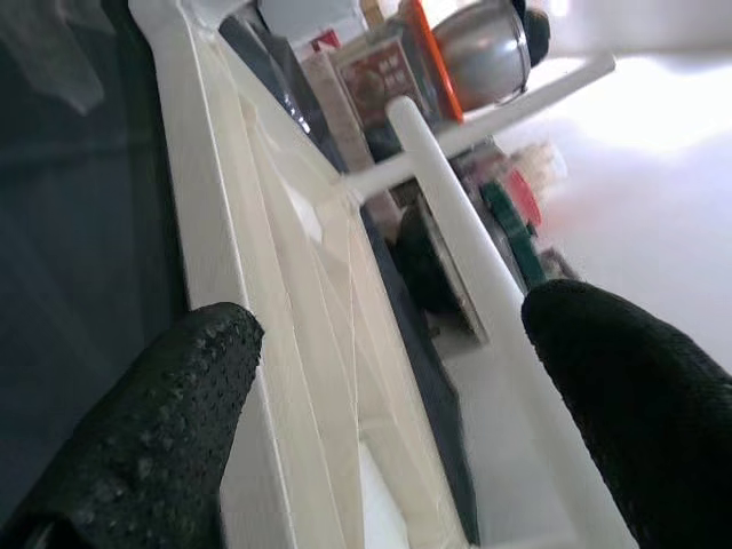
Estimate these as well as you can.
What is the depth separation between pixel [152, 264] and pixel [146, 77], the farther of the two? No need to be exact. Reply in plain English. It's 67 mm deeper.
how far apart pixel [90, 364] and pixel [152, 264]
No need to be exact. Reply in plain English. approx 61 mm
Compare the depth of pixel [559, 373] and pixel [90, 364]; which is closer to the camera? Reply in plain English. Pixel [559, 373], by the look of it.
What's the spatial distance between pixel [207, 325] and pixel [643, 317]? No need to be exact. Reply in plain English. Just about 78 mm.
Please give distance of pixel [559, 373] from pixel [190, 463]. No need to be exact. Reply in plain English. Around 67 mm.
